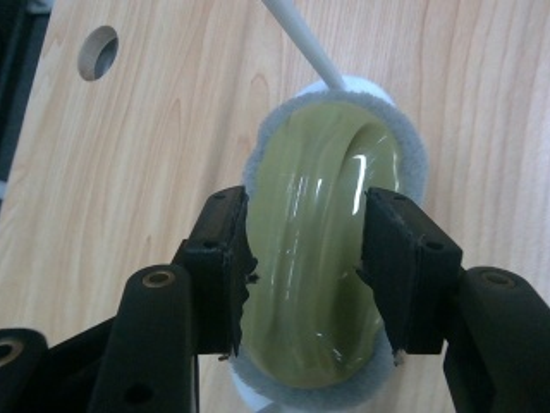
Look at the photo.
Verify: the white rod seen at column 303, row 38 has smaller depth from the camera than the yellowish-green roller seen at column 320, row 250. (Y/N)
N
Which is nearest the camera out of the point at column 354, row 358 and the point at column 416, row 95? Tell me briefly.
That would be the point at column 354, row 358.
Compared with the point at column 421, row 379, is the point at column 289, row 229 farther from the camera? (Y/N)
N
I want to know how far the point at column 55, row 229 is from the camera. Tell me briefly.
Somewhere near 30.8 centimeters.
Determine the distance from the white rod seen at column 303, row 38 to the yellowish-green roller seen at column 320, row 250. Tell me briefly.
About 8.0 centimeters, straight-line.
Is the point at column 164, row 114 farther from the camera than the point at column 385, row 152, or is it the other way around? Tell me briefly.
That would be the point at column 164, row 114.
